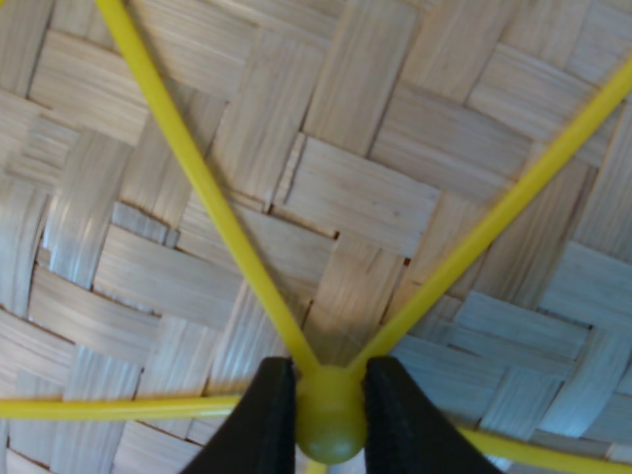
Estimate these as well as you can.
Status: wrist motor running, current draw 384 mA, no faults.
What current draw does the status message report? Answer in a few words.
384 mA.
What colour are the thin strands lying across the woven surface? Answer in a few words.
Bright yellow.
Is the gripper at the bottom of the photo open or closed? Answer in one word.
Closed
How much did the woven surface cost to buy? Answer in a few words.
Can't tell from the photo.
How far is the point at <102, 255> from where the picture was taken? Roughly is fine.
0.12m.
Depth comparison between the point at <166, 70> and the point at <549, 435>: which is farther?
The point at <549, 435>.
